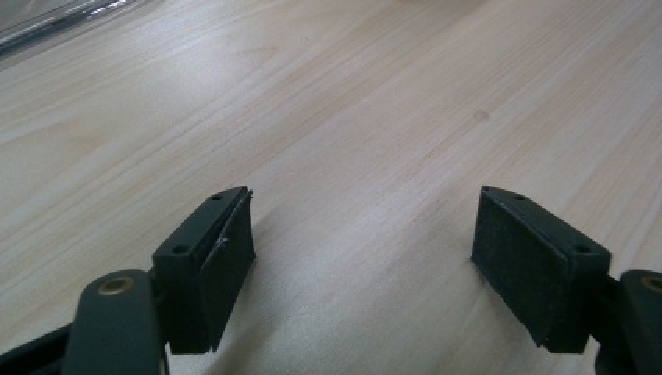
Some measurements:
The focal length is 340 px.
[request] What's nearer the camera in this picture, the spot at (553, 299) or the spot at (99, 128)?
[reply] the spot at (553, 299)
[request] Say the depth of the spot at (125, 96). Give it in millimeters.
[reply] 138 millimetres
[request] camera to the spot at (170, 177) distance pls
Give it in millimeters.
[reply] 119 millimetres
